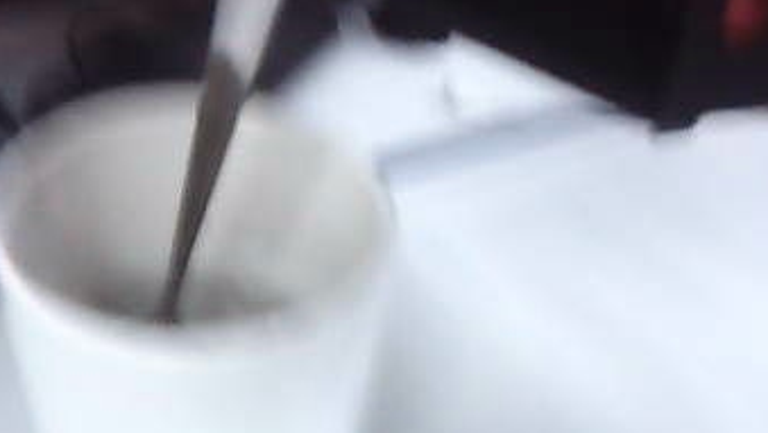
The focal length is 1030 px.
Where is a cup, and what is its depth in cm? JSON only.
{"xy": [184, 384], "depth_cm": 18.6}
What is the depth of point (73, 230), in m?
0.233
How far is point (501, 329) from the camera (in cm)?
37.2
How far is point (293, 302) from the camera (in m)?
0.250
